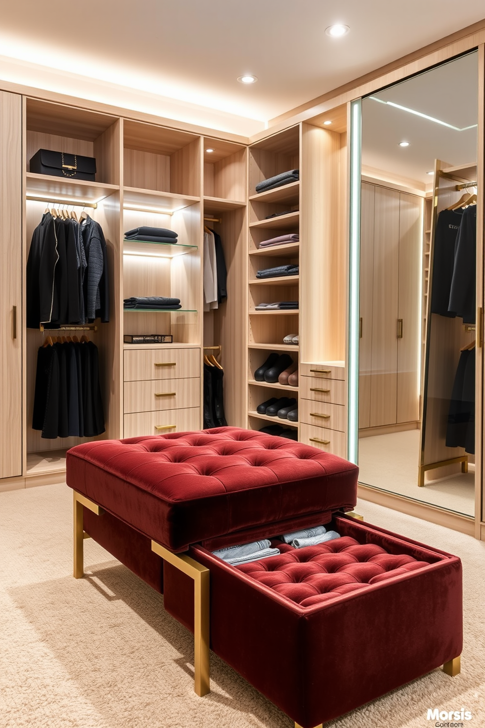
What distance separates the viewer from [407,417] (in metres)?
3.36

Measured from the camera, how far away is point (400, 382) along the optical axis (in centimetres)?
342

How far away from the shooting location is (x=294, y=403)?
4410mm

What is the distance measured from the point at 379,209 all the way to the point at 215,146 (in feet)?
5.30

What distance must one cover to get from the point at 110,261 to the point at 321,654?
3259 mm

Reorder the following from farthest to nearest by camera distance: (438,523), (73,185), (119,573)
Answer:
(73,185), (438,523), (119,573)

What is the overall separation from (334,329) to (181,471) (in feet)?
8.24

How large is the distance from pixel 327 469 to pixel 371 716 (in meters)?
0.77

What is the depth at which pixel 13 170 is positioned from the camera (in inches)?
141

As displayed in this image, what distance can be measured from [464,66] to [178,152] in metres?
2.34

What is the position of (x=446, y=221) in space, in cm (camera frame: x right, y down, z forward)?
(110, -77, 311)

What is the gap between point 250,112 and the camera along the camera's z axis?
15.2 feet

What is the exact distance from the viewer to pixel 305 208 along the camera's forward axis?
398cm

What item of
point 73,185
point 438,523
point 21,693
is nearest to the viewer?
point 21,693

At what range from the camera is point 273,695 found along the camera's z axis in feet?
4.62

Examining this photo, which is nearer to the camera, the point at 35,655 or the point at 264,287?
the point at 35,655

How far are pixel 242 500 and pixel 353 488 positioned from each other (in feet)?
1.70

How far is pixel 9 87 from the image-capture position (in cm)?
352

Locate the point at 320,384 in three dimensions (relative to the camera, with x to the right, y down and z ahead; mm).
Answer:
(527, 136, 3861)

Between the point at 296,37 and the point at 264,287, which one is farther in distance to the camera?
the point at 264,287

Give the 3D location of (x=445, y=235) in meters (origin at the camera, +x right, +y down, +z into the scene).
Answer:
(1.10, -0.70, 3.12)

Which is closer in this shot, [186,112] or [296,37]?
[296,37]

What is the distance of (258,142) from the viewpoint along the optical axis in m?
4.41
